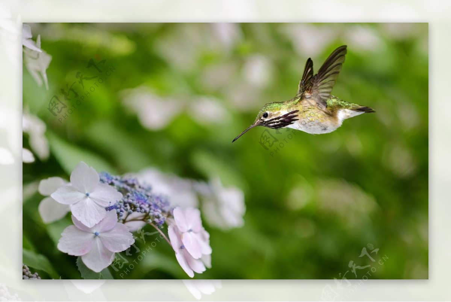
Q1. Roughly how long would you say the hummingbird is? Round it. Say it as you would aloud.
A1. eight centimetres

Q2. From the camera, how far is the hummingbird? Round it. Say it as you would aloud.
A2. thirty-seven centimetres

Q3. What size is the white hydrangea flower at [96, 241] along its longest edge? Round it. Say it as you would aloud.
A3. four centimetres

